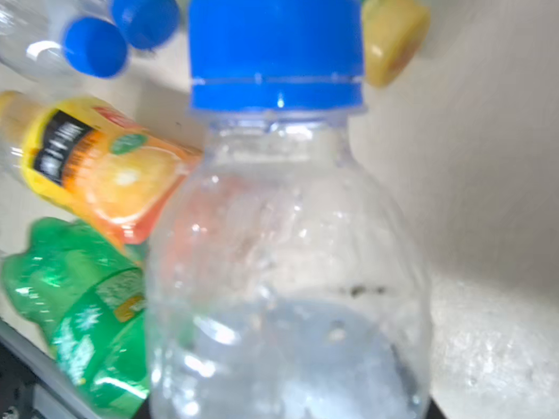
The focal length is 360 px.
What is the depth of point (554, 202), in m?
0.132
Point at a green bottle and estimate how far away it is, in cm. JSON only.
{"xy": [72, 284], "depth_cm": 19.5}
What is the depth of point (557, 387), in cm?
13.4
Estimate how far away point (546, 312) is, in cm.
13.5
